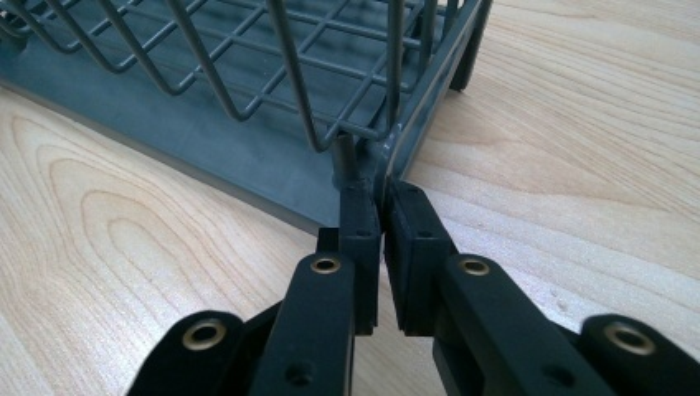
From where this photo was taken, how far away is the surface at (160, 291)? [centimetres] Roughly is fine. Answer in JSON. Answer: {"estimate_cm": 13}
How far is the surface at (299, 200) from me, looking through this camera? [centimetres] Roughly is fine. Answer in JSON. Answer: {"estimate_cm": 12}
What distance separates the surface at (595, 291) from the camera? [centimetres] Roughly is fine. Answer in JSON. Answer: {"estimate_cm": 12}
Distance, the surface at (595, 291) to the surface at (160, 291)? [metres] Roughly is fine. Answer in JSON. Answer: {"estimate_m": 0.15}
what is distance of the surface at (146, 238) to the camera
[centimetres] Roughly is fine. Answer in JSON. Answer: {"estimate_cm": 14}
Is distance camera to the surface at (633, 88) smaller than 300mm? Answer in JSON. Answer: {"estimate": true}
